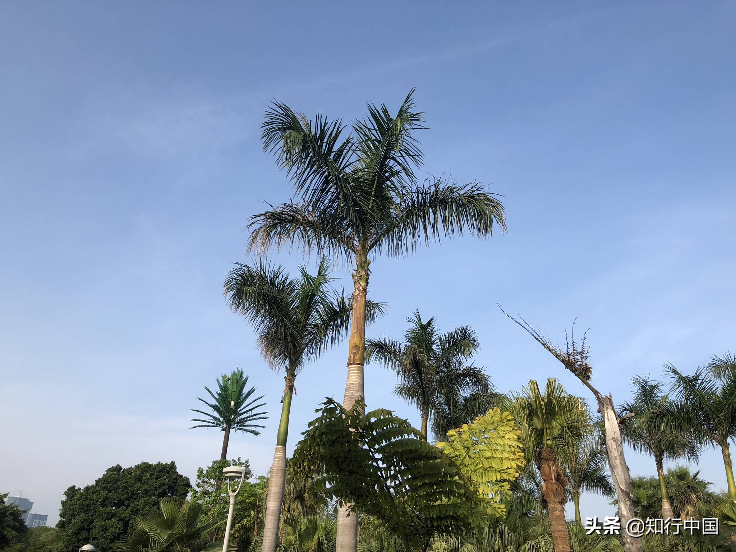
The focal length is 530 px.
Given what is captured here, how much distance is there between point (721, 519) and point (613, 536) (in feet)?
12.8

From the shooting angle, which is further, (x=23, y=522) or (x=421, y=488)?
(x=23, y=522)

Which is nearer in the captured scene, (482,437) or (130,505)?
(482,437)

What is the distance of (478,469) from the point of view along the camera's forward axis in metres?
11.4

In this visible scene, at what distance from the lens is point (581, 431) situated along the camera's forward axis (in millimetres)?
13391

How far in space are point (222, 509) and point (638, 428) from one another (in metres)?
23.5

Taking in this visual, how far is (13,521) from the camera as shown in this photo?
2080 inches

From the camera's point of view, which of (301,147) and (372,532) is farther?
(372,532)

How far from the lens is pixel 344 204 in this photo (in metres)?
13.1

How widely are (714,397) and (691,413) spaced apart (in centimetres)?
130

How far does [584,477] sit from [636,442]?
707 centimetres

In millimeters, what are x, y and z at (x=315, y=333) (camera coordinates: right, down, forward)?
(-1956, 2130, 19828)

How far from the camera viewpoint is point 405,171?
43.8 feet

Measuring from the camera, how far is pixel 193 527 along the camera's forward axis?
48.8 feet

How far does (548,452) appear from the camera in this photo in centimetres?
1341

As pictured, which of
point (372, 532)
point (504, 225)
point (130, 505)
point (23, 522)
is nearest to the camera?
point (504, 225)

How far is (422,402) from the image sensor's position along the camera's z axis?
76.0 feet

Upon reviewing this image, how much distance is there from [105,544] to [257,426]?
15.5m

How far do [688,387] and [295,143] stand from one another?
788 inches

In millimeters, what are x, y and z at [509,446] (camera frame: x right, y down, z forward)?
(3016, 3637, 11383)

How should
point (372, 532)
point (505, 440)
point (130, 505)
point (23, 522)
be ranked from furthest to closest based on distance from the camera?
point (23, 522) > point (130, 505) > point (372, 532) > point (505, 440)

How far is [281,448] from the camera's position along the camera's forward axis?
18.3 m

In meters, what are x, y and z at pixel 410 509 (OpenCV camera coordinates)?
(0.82, 4.50, 10.27)
